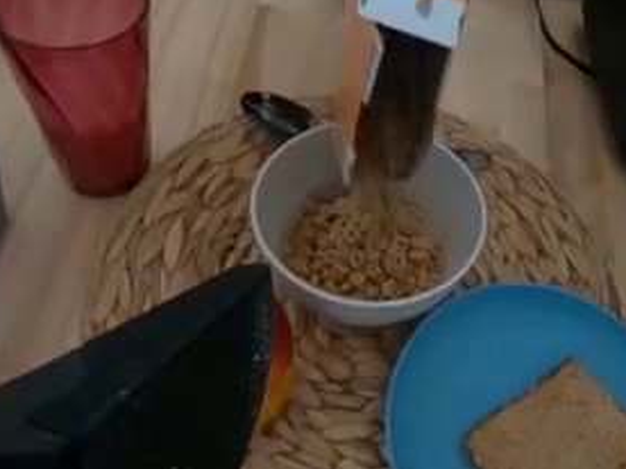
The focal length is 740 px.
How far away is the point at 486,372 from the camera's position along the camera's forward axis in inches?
19.02

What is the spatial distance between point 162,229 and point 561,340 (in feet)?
0.94

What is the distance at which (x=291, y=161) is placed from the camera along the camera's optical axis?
50.1cm

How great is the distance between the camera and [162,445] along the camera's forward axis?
0.255ft

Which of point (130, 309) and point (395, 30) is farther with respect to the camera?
point (130, 309)

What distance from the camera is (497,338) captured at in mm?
492

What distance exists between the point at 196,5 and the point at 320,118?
17.8cm

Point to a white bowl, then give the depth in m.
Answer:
[373, 223], 0.491 m

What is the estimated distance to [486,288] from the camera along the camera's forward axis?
0.49 metres

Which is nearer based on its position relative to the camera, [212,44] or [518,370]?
[518,370]

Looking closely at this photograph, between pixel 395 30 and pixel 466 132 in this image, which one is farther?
pixel 466 132

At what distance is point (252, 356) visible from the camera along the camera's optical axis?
3.92 inches

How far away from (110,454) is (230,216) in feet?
1.59

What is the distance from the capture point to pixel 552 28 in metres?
0.72

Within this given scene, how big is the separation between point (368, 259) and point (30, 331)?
0.22 m

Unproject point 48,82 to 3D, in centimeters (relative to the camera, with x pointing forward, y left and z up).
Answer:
(47.4, 15.6, 9.3)

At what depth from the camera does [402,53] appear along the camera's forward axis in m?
0.33

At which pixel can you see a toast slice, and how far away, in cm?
(563, 449), 45.3 cm

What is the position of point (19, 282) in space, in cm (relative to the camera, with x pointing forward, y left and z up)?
(52.6, 18.7, -2.9)
